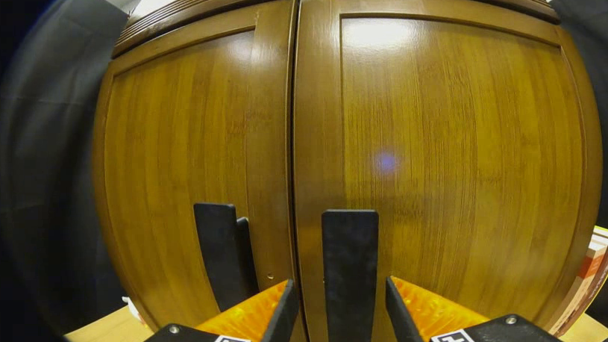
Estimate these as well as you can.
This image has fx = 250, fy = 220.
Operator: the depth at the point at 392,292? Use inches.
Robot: 4.6 inches
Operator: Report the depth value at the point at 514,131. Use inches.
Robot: 4.9 inches
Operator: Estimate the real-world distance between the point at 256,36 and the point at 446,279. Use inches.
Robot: 10.9 inches
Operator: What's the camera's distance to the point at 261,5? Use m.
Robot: 0.168 metres
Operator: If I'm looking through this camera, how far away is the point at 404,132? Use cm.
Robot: 15.1 centimetres
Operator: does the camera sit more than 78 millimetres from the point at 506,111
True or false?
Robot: true
